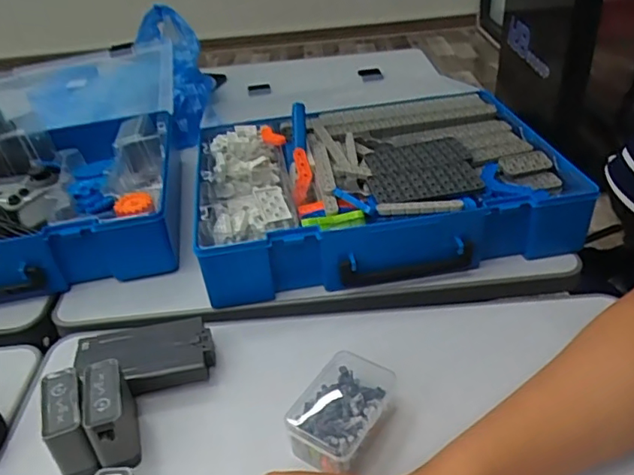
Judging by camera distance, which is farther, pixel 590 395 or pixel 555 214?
pixel 555 214

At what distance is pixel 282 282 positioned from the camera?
500 mm

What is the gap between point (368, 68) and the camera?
37.71 inches

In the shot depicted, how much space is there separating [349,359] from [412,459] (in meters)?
0.079

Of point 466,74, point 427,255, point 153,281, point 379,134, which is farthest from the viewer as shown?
point 466,74

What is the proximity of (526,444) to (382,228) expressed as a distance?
210mm

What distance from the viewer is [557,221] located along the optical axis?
1.633 feet

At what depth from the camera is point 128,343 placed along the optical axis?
0.432 meters

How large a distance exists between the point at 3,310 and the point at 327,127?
1.248ft

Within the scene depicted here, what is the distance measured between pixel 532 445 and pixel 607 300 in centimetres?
20.4

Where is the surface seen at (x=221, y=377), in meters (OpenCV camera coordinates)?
(-0.074, 0.109, 0.430)

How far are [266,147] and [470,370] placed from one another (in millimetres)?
340

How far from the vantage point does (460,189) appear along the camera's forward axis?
500 millimetres

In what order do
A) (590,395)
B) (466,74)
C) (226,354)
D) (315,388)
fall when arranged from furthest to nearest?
(466,74), (226,354), (315,388), (590,395)

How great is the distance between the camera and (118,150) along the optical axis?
62.2 cm

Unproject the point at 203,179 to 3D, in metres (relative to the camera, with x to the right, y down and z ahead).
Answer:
(-0.114, -0.059, 0.558)

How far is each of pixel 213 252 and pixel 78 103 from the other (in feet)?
1.601

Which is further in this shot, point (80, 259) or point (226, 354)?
point (80, 259)

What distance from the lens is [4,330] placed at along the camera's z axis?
497mm

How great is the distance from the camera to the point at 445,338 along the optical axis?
454mm

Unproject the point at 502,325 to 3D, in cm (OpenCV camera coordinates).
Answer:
(15.6, 7.4, 46.5)

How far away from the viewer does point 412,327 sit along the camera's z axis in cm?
46.2

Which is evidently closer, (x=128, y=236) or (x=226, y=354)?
(x=226, y=354)
